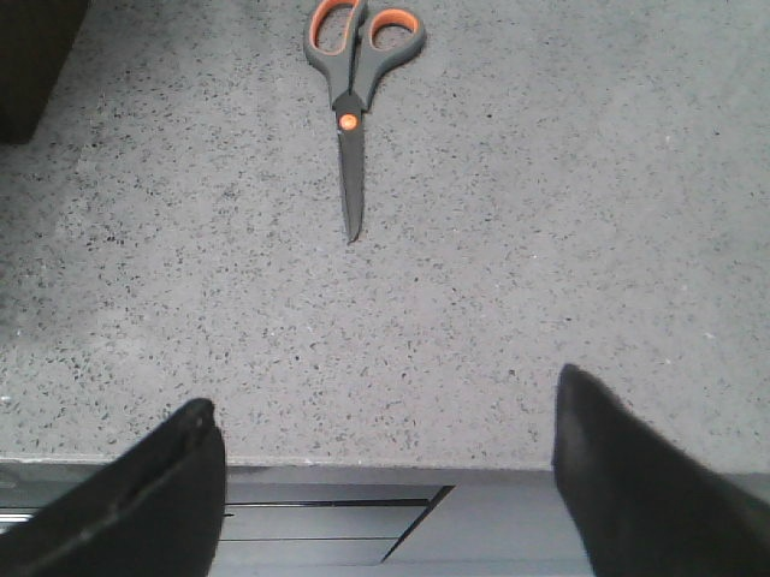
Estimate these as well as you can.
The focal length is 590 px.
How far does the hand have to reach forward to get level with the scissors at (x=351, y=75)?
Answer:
About 29.6cm.
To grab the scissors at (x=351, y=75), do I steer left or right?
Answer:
Easy: left.
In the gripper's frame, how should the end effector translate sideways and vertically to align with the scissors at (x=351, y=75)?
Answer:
Move 2.4cm left and 5.7cm up.
